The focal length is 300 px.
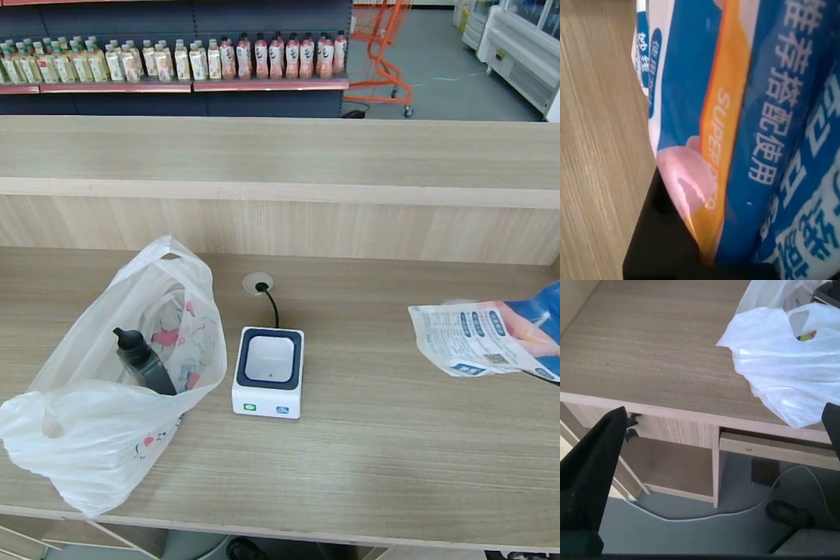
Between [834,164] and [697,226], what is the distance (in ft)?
0.131

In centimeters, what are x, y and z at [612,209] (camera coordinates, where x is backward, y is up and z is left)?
(-31.5, -7.5, 9.4)

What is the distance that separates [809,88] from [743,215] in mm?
33

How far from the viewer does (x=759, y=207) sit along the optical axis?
68 mm

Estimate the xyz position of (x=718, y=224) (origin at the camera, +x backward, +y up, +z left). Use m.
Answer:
(-0.074, -0.021, -0.004)

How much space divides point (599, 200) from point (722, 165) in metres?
0.271

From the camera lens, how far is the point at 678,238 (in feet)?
0.261

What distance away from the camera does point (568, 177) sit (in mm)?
290

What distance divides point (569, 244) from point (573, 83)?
0.540 ft

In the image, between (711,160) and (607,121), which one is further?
(607,121)

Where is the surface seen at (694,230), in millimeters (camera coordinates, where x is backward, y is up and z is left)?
(-79, -24, 1)

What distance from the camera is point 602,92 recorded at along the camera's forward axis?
326mm

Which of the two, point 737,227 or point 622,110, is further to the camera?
point 622,110

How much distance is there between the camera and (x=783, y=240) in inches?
2.60

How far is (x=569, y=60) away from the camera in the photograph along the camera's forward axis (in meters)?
0.306

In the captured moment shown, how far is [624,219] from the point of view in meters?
0.322

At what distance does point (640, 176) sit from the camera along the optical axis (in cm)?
34.2

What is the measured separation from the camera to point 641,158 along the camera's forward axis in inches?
13.60

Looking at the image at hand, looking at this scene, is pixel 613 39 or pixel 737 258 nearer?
pixel 737 258

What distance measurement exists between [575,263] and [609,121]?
15.1 cm
